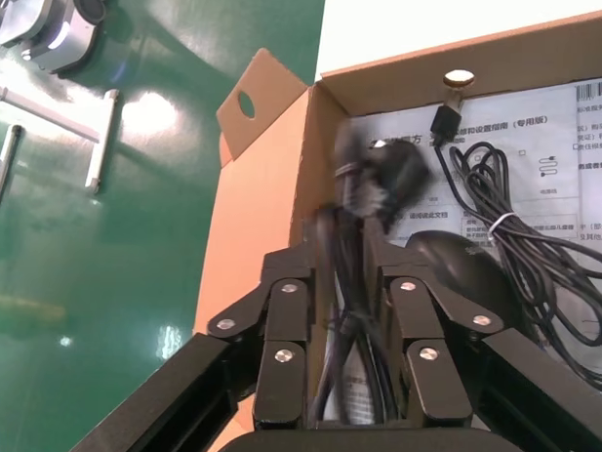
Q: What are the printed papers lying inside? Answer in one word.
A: Box
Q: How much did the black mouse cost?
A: The photo doesn't show what the mouse cost, so I can't tell.
Q: Checking: how far is the surface at (167, 14) from the printed sheet located at (581, 137)? No need to be exact.
A: About 204 cm.
Q: Estimate how far from the lens the printed sheet located at (581, 137) is. No need to be exact.
A: The printed sheet located at (581, 137) sits about 24 cm away.
Q: Estimate depth: the plug located at (381, 171). No need to be exact.
A: Roughly 28 cm.
Q: The surface at (365, 175) is how far from the plug located at (381, 171)? No need to be exact.
A: They're about 1 cm apart.
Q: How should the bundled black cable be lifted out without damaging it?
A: Grip the whole bundle gently near its tie and lift it slowly, without pulling on the connector or snagging other items.
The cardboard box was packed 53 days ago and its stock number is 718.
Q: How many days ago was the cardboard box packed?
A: 53 days ago
